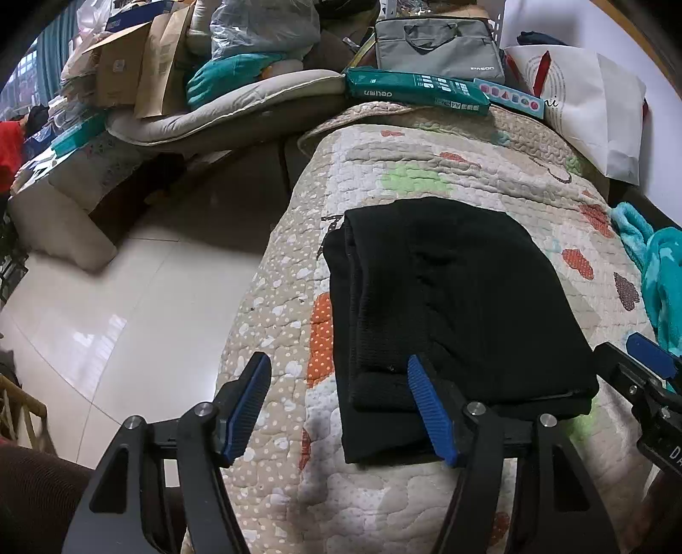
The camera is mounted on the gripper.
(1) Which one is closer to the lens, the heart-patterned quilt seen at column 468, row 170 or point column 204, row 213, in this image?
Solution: The heart-patterned quilt seen at column 468, row 170.
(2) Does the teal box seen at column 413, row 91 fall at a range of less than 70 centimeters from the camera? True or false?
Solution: True.
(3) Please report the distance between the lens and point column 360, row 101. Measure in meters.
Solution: 0.466 meters.
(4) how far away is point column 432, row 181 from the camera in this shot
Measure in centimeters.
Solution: 30.9 centimeters.
